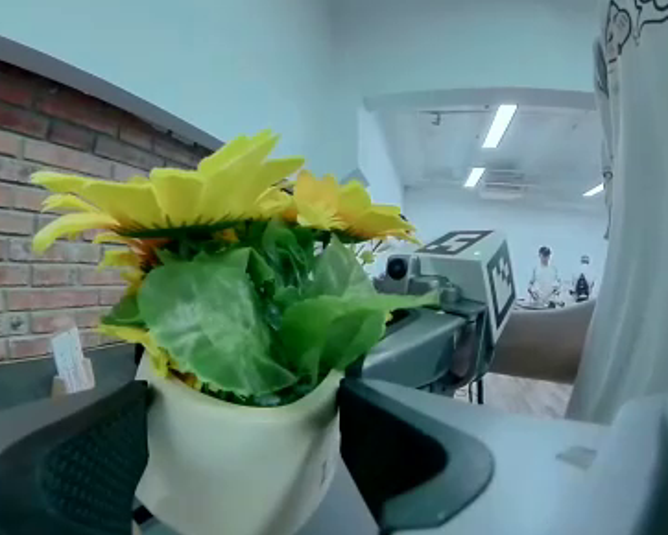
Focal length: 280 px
Give a pixel on a pot, and its distance along the optical axis in inches. Write "NOT_FOUND" for anything that's not in the picture. (238, 478), 2.8 inches
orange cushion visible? No
